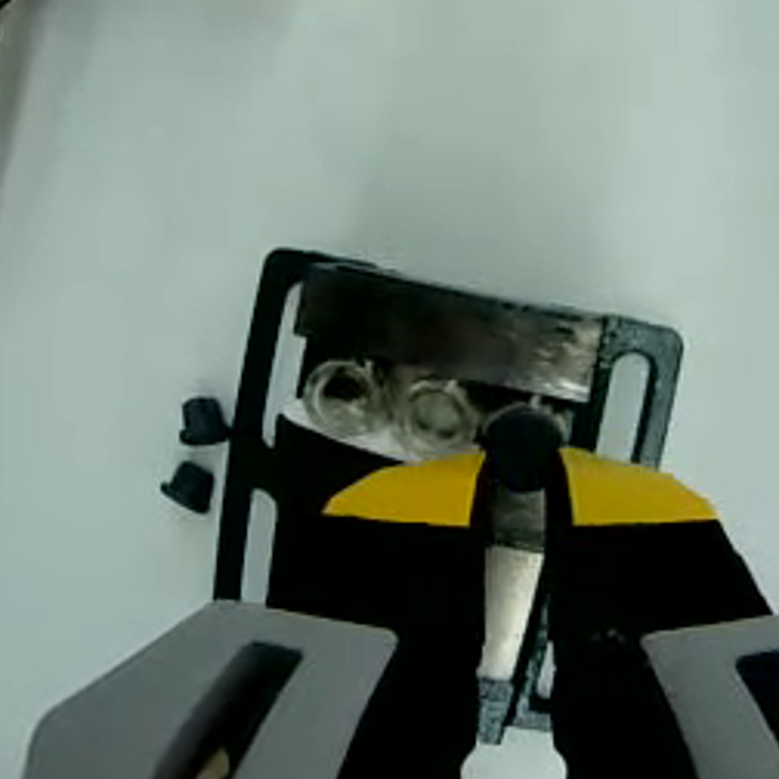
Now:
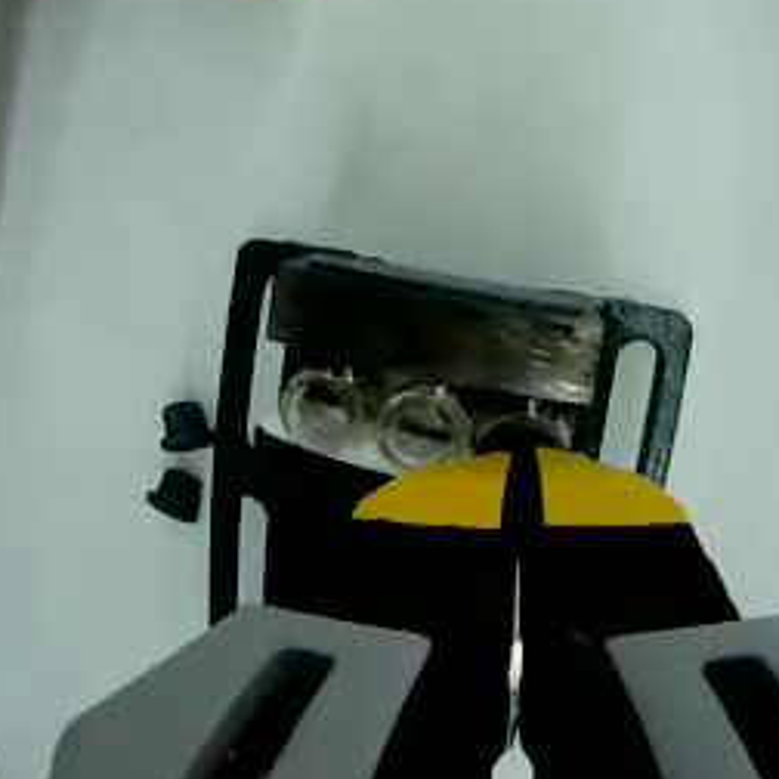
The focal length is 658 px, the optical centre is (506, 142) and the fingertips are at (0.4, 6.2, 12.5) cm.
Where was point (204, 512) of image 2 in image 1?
[215, 504]
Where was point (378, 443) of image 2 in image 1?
[392, 432]
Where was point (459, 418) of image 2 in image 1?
[467, 411]
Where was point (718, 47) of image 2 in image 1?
[711, 81]
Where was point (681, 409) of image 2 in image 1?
[671, 417]
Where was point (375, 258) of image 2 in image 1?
[392, 269]
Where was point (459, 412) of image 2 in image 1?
[467, 405]
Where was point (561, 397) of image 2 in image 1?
[560, 394]
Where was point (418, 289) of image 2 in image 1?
[431, 291]
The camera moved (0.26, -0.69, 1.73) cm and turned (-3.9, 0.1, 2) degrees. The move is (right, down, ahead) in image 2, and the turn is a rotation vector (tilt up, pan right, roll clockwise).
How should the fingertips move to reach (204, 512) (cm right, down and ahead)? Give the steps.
In image 1: (215, 504)
Lens distortion: significant, but it mostly cancels in the depth
Corrected for the turn = (215, 504) rotated by (3.9, -0.1, -2) degrees = (235, 457)
Parallax in y = 457 − 512 = -55 px
Pixels from centre = 457 − 142 = 315 px
Depth = (focal length × move down − pixels from centre × move ahead) ÷ parallax = (658 × (-0.69) − 315 × 1.73) ÷ (-55) = (-454.02 − 544.95) ÷ (-55) = -998.97 ÷ (-55) = 18.2 cm
Right of the camera ≈ -10.4 cm
Down from the camera ≈ 12.7 cm
Offset = (right, down, depth) − fingertips = (-10.4, 12.7, 18.2) − (0.4, 6.2, 12.5) = (-10.8, 6.5, 5.7) cm
If I closed now, would that point be between the fingertips? no
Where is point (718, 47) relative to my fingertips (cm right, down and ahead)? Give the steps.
In image 1: (711, 81)
Lens distortion: too large to triangulate
Depth ≈ 19.7 cm
Right of the camera ≈ 6.6 cm
Down from the camera ≈ -3.0 cm
Offset = (right, down, depth) − fingertips = (6.6, -3.0, 19.7) − (0.4, 6.2, 12.5) = (6.2, -9.2, 7.2) cm
If I closed now, would that point be between the fingertips? no
